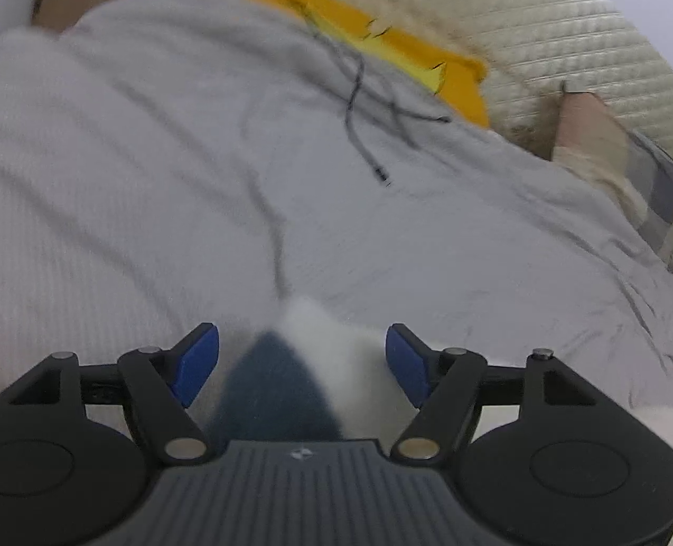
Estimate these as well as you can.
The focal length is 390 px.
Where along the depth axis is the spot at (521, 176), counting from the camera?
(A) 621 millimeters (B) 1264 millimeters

A

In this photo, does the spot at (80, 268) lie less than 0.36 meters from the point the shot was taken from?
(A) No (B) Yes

B

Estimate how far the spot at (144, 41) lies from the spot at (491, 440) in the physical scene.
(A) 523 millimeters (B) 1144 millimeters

A

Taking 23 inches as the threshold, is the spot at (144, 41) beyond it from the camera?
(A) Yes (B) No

B

